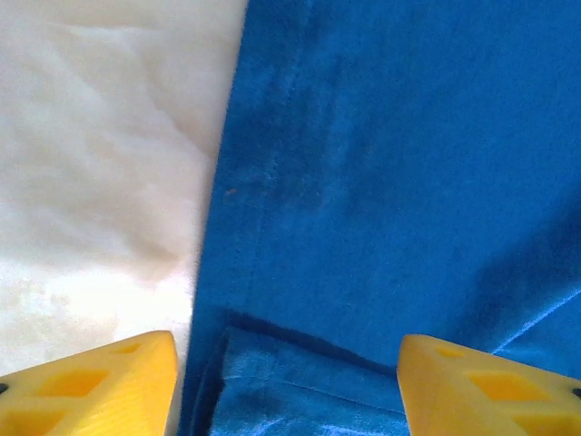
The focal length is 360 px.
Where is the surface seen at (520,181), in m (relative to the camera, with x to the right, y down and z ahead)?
(0.091, -0.015, 0.136)

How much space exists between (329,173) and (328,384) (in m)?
0.083

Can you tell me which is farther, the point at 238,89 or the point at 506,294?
the point at 506,294

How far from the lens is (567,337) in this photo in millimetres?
161

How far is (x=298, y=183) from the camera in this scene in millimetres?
117

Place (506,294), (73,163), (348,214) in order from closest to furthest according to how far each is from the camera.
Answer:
(73,163) < (348,214) < (506,294)

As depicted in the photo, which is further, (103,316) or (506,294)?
(506,294)

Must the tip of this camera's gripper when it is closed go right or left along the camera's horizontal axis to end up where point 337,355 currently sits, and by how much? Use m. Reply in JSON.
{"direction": "right", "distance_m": 0.020}

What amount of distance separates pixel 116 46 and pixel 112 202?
4.4 centimetres

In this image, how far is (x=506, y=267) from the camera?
146 mm

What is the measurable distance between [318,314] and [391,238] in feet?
0.129

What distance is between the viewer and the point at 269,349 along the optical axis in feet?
0.433

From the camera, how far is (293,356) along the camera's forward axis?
13.5 centimetres

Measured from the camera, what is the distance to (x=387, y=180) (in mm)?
124

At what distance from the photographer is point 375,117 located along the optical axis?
0.116m

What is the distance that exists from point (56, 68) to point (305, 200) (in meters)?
0.080

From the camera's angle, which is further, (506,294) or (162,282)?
(506,294)

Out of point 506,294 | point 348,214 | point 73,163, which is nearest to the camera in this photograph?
point 73,163

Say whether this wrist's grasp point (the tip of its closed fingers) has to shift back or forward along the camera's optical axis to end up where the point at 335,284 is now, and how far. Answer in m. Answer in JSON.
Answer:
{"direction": "forward", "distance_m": 0.038}

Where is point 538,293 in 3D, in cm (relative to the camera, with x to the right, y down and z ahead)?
(10.4, 3.0, 14.4)

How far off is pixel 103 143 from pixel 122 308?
55 millimetres

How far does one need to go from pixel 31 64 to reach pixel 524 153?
0.534 feet

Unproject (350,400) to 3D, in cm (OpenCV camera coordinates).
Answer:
(2.7, 7.3, 14.5)

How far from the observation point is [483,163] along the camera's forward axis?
13.0cm

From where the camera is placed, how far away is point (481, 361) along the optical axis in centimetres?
7.4

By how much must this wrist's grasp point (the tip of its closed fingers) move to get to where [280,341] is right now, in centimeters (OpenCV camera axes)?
(-0.2, 1.1, 4.0)

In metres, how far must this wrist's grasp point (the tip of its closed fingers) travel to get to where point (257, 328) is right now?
0.039
